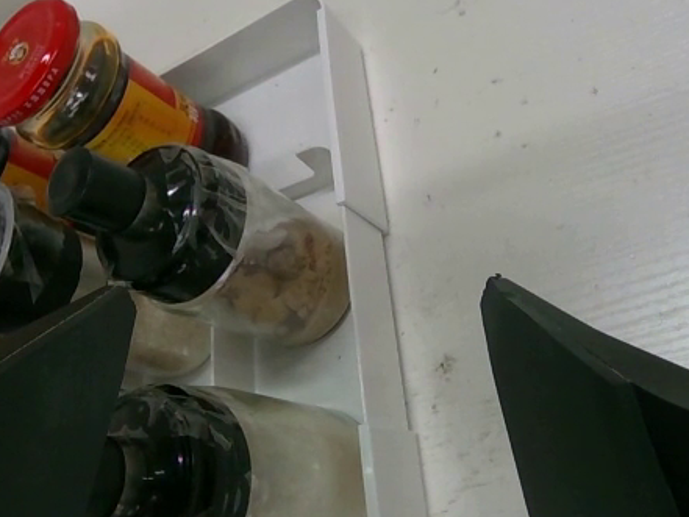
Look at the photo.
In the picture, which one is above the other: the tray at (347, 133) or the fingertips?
the tray at (347, 133)

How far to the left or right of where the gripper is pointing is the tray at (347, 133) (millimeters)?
16 mm to the right

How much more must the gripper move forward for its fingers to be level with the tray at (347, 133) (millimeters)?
~138 mm

